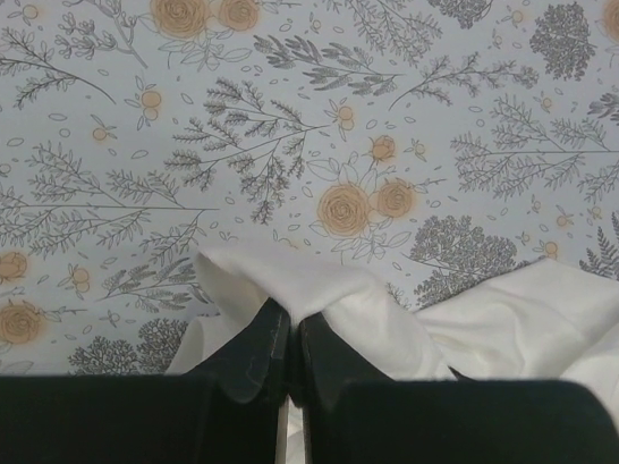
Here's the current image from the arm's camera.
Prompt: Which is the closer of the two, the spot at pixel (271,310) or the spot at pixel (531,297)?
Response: the spot at pixel (271,310)

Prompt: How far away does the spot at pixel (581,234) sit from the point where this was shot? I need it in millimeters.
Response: 373 millimetres

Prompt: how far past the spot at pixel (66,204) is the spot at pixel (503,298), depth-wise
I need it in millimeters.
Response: 64 millimetres

